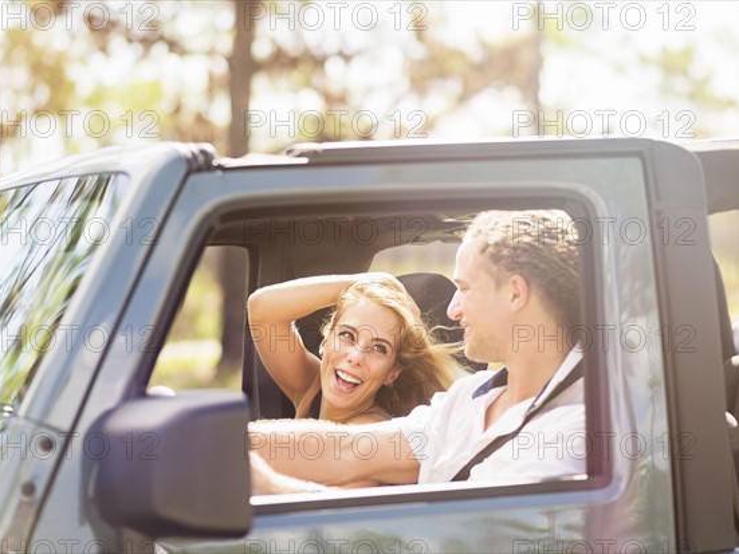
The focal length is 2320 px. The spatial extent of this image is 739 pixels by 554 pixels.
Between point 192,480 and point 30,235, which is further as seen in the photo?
point 30,235

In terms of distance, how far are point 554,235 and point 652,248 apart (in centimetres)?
46

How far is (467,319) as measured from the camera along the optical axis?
15.9 ft

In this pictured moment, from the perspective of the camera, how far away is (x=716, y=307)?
4.21 meters

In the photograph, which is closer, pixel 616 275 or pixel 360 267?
pixel 616 275

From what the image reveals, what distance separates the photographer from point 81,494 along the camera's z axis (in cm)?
366

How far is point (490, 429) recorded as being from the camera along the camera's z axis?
4856 millimetres

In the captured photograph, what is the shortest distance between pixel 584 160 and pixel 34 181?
118cm

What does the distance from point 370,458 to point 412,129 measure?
97.9 feet

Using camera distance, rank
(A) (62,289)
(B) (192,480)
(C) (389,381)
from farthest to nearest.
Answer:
(C) (389,381) → (A) (62,289) → (B) (192,480)

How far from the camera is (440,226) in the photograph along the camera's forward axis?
625cm

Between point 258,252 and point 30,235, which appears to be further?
point 258,252

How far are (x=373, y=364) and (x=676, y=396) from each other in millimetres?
2290

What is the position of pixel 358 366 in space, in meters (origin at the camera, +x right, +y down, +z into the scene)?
(-0.03, 0.24, 6.31)

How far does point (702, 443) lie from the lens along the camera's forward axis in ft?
13.5

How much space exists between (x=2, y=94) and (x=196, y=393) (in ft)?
102

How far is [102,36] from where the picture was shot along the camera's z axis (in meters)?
30.8

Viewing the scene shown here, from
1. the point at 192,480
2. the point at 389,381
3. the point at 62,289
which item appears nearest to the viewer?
the point at 192,480

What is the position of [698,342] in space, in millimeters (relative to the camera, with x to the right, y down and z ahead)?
(588, 118, 4140)

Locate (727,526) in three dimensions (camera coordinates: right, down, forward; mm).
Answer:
(639, 445, 4133)

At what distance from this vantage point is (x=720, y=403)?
13.6 ft

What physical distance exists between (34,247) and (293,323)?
8.30 ft

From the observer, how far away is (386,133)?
113 ft
